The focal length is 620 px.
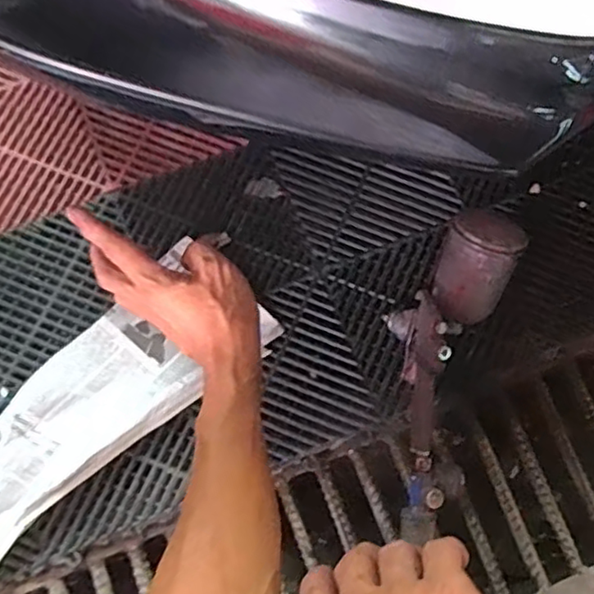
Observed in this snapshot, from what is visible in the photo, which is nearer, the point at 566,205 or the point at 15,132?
the point at 566,205

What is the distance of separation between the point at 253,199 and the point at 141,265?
340mm

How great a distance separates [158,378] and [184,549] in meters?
0.361

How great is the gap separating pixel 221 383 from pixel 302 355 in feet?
0.880

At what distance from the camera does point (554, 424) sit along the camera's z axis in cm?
67.0

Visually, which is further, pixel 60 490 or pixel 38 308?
pixel 38 308

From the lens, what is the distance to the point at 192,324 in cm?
49.1

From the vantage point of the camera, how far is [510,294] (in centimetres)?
69.4

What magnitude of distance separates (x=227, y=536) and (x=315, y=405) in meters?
0.309

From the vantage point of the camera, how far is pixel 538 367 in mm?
683

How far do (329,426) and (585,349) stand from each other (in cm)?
31.7

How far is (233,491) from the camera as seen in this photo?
16.97 inches

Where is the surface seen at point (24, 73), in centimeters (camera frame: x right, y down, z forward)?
(-34.1, -28.1, 94.0)

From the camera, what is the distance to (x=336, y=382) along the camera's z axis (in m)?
0.720

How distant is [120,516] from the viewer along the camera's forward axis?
2.355 feet

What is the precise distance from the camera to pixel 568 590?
599 mm

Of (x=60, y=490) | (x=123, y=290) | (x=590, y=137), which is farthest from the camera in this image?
(x=590, y=137)

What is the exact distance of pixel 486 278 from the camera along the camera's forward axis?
0.614m

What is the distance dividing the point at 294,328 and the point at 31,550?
0.382 m

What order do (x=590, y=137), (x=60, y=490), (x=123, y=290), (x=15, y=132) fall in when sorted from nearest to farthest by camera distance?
(x=123, y=290), (x=60, y=490), (x=590, y=137), (x=15, y=132)

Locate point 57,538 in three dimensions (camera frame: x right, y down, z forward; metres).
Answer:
(-0.262, 0.275, 0.721)

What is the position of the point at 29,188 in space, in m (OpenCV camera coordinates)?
(-0.332, -0.130, 0.903)

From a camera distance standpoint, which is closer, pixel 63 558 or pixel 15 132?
pixel 63 558
